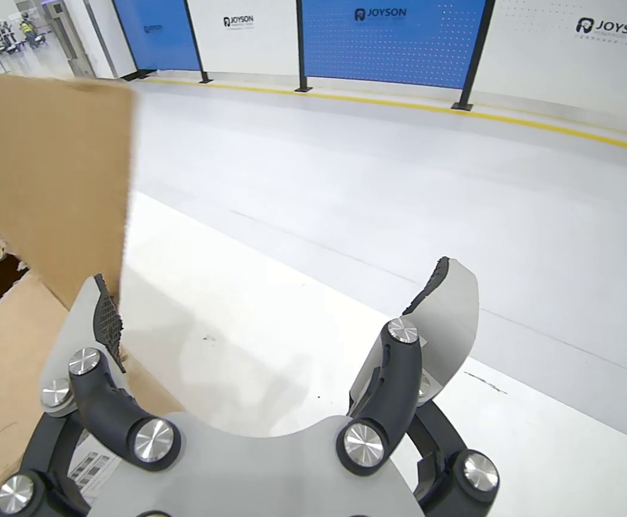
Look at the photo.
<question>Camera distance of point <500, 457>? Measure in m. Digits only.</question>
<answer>0.248</answer>
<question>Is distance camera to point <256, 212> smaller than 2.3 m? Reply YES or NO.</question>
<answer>YES</answer>
